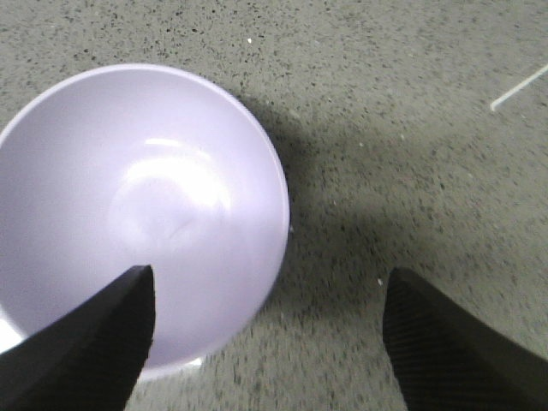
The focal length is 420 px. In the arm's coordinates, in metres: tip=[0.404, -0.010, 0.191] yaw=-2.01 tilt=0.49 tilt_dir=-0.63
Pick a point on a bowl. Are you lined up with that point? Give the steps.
Bowl: at (135, 164)
Going straight down, the gripper lands at: (252, 273)
Offset right in the image ≈ -0.062 m
Offset up in the image ≈ 0.055 m
Image right, in the arm's axes = (cos(yaw), sin(yaw)) = (cos(-2.01), sin(-2.01)) = (-0.425, -0.905)
Image up, in the arm's axes = (-sin(yaw), cos(yaw)) = (0.905, -0.425)
Move = offset right * image right + offset up * image up = -0.062 * (-0.425, -0.905) + 0.055 * (0.905, -0.425) = (0.076, 0.033) m
Goal = tip + move = (0.404, -0.010) + (0.076, 0.033) = (0.480, 0.023) m
Distance to move = sqrt(0.076^2 + 0.033^2) = 0.083 m
Lined up (within 0.02 m)? 0.083 >= 0.02, so no
